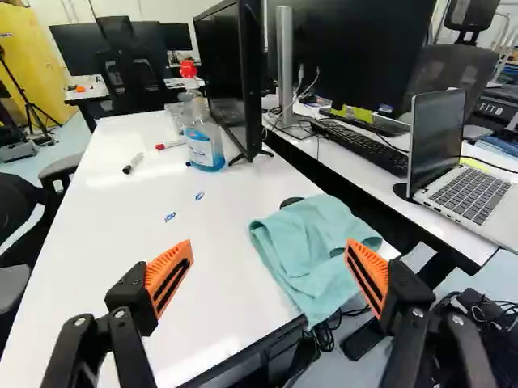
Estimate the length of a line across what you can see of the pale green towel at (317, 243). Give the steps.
Real span ≈ 20.1 cm
Edges: (291, 204), (354, 296)
Apparent span = √((354 - 291)² + (296 - 204)²) = 112 px
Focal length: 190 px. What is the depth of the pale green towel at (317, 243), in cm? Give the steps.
Depth = focal length × real span / apparent span = 190 × 20.1 / 112 = 34.1 cm
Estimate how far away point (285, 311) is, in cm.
27.2
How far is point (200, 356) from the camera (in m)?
0.229
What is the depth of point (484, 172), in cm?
53.6
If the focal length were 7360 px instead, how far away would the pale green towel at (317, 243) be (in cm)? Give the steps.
Depth = focal length × real span / apparent span = 7360 × 20.1 / 112 = 1320.9 cm
